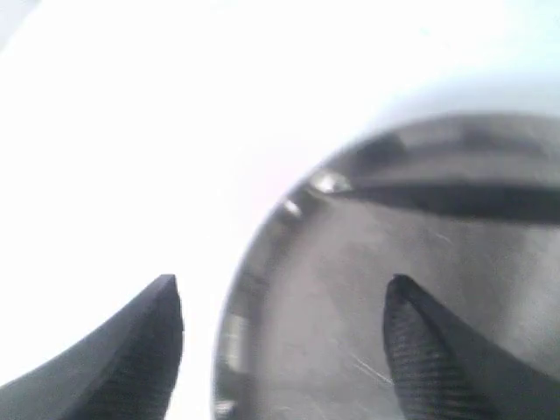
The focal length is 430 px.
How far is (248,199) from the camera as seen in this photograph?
29.0 centimetres

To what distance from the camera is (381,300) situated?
0.240 meters

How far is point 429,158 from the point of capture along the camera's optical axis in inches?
9.85

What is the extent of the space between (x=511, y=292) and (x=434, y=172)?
74 millimetres

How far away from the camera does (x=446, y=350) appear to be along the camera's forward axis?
0.294 feet

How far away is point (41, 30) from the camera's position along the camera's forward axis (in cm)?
40.9

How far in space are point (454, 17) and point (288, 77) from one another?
113 mm

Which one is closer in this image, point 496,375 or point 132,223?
point 496,375

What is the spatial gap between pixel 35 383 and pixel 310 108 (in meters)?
0.249

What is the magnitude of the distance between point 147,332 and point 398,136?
198mm

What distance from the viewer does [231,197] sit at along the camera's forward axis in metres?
0.299

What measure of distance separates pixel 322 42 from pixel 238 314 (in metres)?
0.194

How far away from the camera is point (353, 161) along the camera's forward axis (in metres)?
0.264

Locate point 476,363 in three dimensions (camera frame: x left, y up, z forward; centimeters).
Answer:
(-3.5, -3.1, 7.8)

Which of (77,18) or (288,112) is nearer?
(288,112)

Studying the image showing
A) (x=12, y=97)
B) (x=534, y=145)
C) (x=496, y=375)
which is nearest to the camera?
(x=496, y=375)

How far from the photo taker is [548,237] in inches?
8.39

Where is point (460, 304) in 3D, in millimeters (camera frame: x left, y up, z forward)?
(-94, -59, 224)

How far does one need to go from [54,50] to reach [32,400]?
43.2 centimetres

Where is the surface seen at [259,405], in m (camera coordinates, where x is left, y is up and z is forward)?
(0.011, -0.120, 0.242)

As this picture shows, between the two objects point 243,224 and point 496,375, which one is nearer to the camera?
point 496,375

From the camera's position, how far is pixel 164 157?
13.29 inches

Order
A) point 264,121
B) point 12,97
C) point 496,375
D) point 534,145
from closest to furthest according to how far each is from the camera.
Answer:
point 496,375 → point 534,145 → point 264,121 → point 12,97
